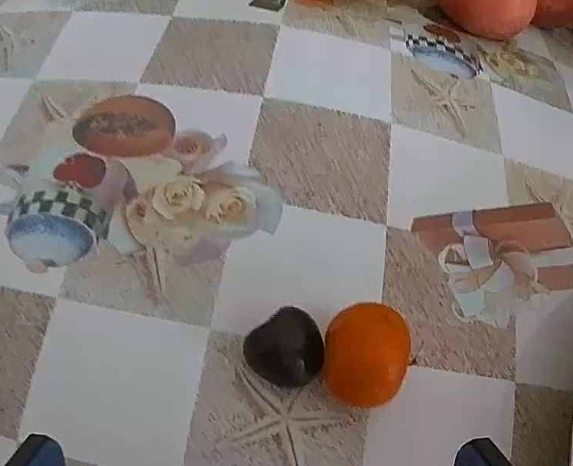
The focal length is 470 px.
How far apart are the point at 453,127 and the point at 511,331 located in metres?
0.113

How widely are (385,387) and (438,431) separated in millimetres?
43

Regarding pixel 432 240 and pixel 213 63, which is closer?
pixel 432 240

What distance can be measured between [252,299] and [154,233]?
0.166 feet

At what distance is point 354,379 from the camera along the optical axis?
14.7cm

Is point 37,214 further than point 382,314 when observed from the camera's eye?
Yes

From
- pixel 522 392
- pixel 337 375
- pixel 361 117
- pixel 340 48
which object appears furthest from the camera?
pixel 340 48

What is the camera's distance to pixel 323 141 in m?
0.226

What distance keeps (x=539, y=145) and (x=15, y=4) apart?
35.4 centimetres

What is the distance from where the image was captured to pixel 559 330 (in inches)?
7.61

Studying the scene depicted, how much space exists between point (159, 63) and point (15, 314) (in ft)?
0.498

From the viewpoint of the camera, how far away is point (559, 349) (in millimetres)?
189

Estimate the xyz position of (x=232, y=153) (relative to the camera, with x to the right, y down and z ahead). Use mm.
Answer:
(-25, -38, 218)

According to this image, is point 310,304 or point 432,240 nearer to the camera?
point 310,304

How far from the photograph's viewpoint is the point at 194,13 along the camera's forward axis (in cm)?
26.6

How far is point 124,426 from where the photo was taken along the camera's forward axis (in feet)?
0.506

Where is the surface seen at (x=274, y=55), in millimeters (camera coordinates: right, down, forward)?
(-6, -100, 251)

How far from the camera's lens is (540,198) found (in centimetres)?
22.8

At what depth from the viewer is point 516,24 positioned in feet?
0.879

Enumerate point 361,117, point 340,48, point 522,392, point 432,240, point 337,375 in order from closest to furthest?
point 337,375 → point 522,392 → point 432,240 → point 361,117 → point 340,48

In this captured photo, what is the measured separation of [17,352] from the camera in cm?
16.2

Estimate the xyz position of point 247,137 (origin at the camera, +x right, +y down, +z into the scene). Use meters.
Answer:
(-0.018, -0.046, 0.223)

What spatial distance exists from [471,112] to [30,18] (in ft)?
0.923
